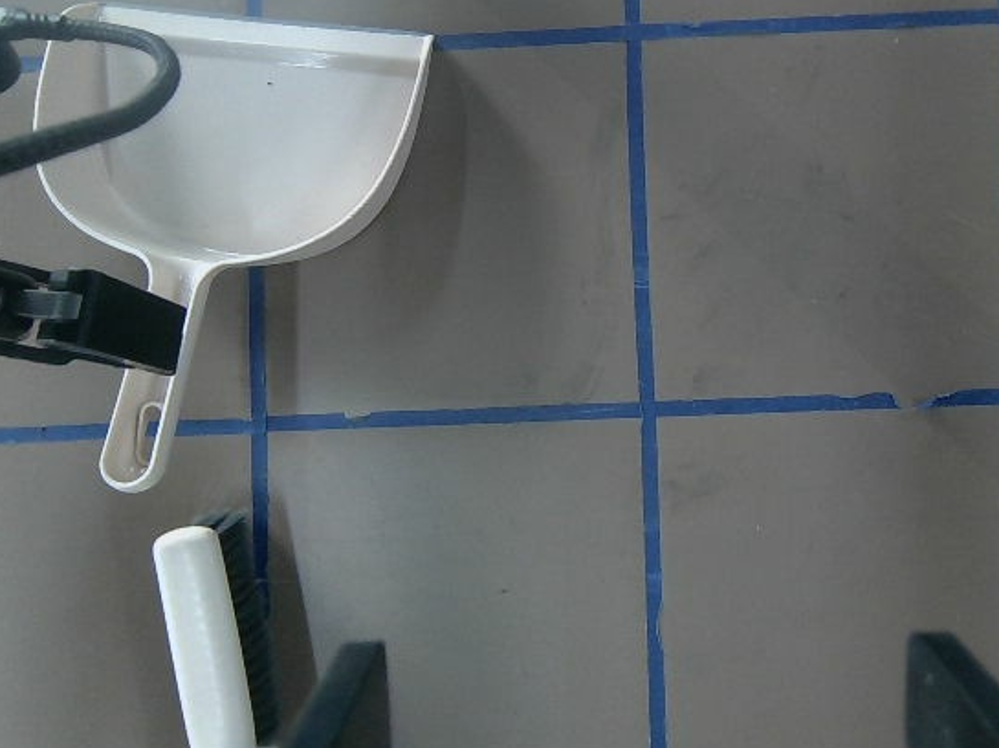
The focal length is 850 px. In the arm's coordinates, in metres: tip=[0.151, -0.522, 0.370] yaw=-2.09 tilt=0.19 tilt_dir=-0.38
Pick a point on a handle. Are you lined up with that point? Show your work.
Handle: pixel (186, 554)
Where the gripper would land: (619, 499)
Offset right in the image ≈ -0.244 m
Offset up in the image ≈ -0.022 m
Image right, in the arm's axes = (cos(yaw), sin(yaw)) = (cos(-2.09), sin(-2.09)) = (-0.496, -0.868)
Image up, in the arm's axes = (-sin(yaw), cos(yaw)) = (0.868, -0.496)
Move = offset right * image right + offset up * image up = -0.244 * (-0.496, -0.868) + (-0.022) * (0.868, -0.496) = (0.102, 0.223) m
New position = tip + move = (0.151, -0.522) + (0.102, 0.223) = (0.253, -0.299) m
Length of the move = sqrt(0.102^2 + 0.223^2) = 0.245 m
Lined up (within 0.02 m)? 0.245 >= 0.02, so no
